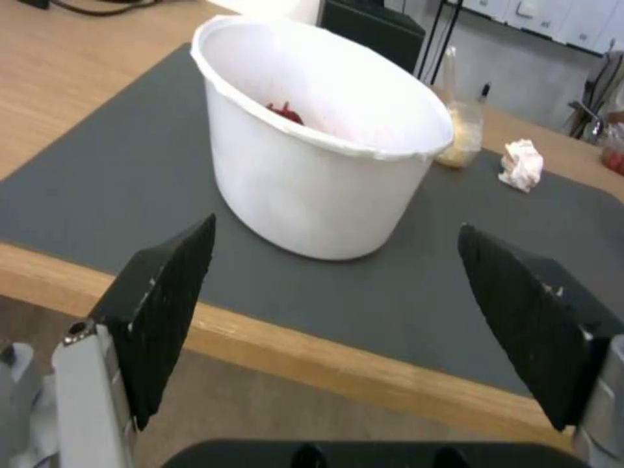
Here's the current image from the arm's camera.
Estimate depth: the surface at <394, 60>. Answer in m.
Around 0.62 m

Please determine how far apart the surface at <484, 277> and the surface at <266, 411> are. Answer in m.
Around 0.91 m

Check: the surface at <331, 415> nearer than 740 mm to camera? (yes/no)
No

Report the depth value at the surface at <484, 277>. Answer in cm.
Around 10 cm

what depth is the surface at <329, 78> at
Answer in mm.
Around 364 mm

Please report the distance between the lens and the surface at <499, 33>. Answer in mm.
Around 2809 mm

